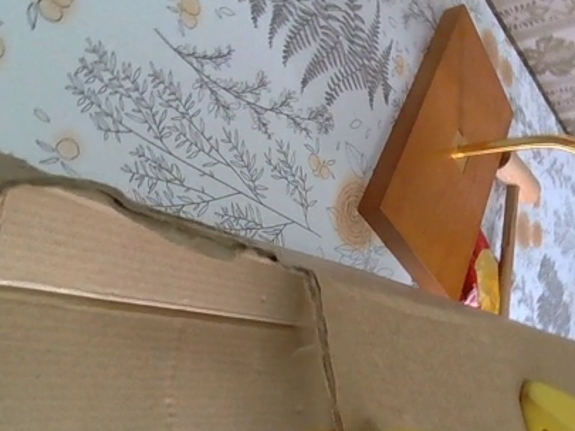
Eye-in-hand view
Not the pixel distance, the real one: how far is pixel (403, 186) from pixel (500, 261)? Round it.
about 0.17 meters
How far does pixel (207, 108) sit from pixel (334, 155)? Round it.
about 0.09 meters
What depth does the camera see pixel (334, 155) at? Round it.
about 0.34 meters
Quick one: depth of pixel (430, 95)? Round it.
about 0.39 meters
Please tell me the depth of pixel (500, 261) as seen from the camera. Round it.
about 0.47 meters
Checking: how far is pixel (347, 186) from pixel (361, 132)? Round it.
about 0.04 meters
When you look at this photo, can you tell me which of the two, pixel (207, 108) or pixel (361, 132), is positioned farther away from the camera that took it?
pixel (361, 132)
